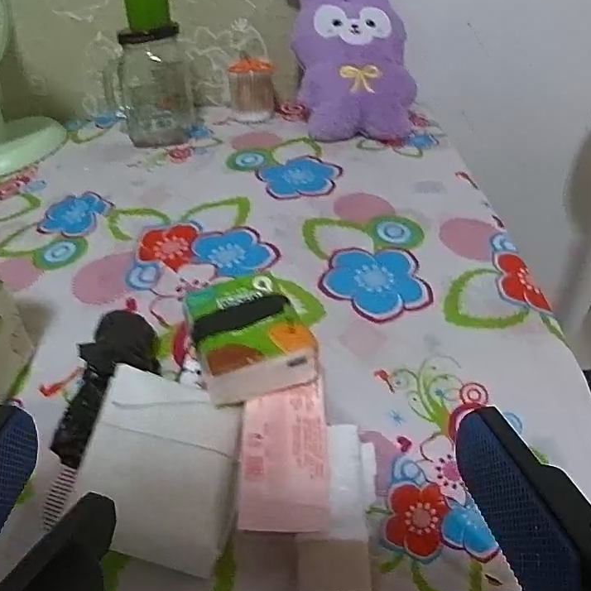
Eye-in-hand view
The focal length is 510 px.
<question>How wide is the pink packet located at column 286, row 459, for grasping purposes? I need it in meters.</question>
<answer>About 0.039 m across.</answer>
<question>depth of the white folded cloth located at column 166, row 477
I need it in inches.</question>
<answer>The camera is 8.1 in from the white folded cloth located at column 166, row 477.</answer>
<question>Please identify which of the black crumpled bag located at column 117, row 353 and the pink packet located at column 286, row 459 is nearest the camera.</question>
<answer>It's the pink packet.</answer>
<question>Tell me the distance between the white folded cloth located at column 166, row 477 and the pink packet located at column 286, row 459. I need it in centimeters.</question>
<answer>Just about 5.3 cm.</answer>
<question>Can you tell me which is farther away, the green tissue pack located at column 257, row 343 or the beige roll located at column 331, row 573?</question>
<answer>The green tissue pack is farther.</answer>
